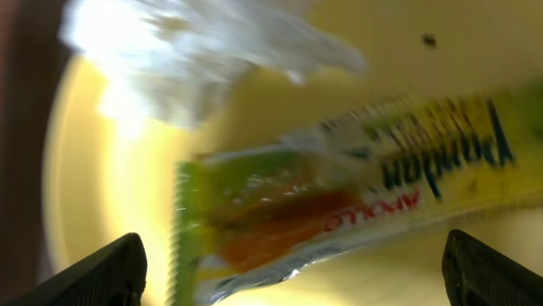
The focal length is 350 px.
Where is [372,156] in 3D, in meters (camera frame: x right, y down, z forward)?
(0.034, 0.001, 0.114)

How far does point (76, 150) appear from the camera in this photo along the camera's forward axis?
0.133 m

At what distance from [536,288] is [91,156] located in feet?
0.463

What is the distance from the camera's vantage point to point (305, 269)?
12.3 cm

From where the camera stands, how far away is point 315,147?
118 millimetres

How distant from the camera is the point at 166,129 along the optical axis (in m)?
0.136

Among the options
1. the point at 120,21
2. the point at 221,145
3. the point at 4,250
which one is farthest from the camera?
the point at 4,250

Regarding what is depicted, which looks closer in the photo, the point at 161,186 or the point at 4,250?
the point at 161,186

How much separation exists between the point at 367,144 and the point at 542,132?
54 mm

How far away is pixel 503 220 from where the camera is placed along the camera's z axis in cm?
10.9

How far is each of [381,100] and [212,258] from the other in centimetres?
8.0

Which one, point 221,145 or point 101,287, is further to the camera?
point 221,145

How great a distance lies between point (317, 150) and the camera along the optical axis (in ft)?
0.386

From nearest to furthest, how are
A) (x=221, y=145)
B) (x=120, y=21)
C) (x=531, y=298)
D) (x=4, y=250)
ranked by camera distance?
(x=531, y=298) < (x=120, y=21) < (x=221, y=145) < (x=4, y=250)

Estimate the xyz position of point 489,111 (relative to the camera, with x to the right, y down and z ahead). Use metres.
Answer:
(0.071, -0.014, 0.108)

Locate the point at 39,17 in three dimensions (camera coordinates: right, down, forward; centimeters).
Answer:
(-10.8, -6.3, 16.3)

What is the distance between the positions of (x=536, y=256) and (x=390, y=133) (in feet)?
0.196

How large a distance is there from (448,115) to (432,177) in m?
0.022

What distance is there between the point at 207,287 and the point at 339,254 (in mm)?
45

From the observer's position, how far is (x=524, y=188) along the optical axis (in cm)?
10.3

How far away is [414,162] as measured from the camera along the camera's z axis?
11.2cm

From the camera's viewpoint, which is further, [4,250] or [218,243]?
[4,250]

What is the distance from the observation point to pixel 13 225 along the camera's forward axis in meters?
0.157
